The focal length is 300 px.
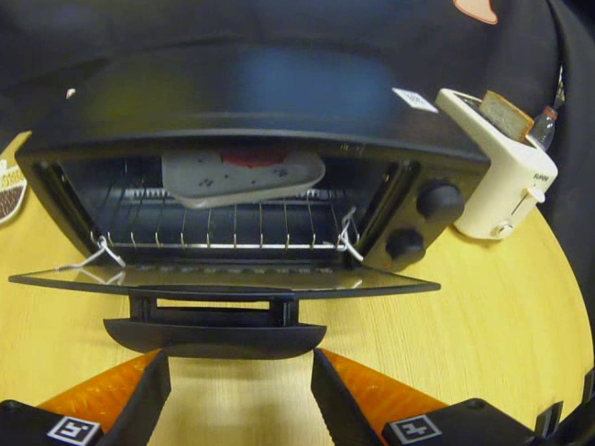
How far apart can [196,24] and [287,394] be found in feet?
2.212

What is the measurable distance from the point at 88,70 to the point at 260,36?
14.63 inches

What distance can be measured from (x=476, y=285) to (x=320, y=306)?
0.213 m

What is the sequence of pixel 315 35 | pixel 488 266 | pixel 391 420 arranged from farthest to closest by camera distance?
pixel 315 35 → pixel 488 266 → pixel 391 420

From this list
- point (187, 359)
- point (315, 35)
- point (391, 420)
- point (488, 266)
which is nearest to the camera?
point (391, 420)

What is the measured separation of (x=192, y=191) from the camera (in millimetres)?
257

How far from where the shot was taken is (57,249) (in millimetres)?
276

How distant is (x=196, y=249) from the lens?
0.846 ft

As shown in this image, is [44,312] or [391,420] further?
[44,312]

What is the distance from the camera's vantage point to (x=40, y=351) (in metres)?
0.175

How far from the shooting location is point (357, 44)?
1.717ft

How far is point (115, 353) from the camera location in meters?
0.198

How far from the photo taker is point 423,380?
8.54 inches

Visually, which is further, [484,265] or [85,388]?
[484,265]

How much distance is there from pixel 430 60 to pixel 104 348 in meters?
0.869

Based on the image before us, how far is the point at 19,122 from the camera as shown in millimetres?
429

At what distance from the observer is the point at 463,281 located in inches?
12.57

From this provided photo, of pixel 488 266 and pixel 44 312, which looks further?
pixel 488 266

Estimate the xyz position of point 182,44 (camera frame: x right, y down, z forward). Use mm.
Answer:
(-206, -418, 453)

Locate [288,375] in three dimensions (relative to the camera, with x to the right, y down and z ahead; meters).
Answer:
(-0.002, 0.142, 0.210)

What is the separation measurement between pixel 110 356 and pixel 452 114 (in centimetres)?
56.5

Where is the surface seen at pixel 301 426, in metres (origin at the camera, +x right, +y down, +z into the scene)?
(0.012, 0.178, 0.175)

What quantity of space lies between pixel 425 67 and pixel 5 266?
3.095 ft
